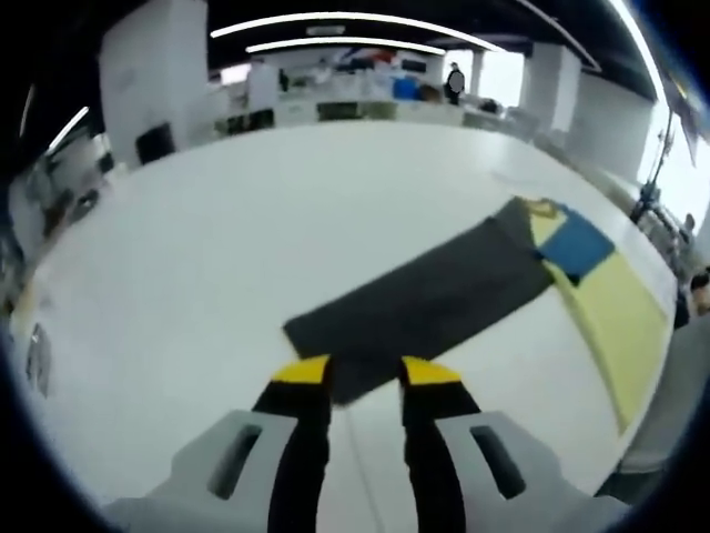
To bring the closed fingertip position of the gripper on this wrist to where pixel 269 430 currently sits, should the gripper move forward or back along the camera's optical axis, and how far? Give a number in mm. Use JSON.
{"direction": "back", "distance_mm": 71}

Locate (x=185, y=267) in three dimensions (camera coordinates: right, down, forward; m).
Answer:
(-0.227, 0.008, 0.240)

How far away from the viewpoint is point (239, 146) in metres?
0.63

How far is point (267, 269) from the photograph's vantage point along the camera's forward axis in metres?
0.24

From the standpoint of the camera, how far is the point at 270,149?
0.57m

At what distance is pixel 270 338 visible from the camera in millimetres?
185

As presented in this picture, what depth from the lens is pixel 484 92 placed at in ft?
14.60

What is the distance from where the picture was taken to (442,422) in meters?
0.06

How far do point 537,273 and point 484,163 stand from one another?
429 millimetres

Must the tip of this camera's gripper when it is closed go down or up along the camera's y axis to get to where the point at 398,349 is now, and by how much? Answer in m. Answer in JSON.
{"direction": "down", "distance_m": 0.022}

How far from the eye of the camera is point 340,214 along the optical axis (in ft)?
1.06

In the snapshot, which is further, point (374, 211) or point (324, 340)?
point (374, 211)

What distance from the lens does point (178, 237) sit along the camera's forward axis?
0.28 m

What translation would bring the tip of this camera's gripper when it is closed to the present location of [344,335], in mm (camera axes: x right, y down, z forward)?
(-13, 13, 66)

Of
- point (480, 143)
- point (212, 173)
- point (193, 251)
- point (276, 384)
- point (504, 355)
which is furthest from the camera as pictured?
point (480, 143)

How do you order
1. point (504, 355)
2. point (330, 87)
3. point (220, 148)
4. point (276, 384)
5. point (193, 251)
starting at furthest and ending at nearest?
point (330, 87) > point (220, 148) > point (193, 251) > point (504, 355) > point (276, 384)

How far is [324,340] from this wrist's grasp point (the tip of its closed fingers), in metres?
0.07

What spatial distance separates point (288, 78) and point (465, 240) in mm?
6692

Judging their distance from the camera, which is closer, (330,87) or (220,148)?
(220,148)

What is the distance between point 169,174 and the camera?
0.51 metres

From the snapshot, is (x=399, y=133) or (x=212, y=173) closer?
(x=212, y=173)

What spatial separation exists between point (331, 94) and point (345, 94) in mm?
165

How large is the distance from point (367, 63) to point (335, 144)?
5.98 metres

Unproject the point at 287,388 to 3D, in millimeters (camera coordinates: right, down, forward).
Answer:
(-29, 50, 79)

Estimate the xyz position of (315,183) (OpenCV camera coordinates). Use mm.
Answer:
(-84, -136, 397)

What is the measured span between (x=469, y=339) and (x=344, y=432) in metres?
0.13

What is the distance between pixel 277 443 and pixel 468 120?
309.3 centimetres
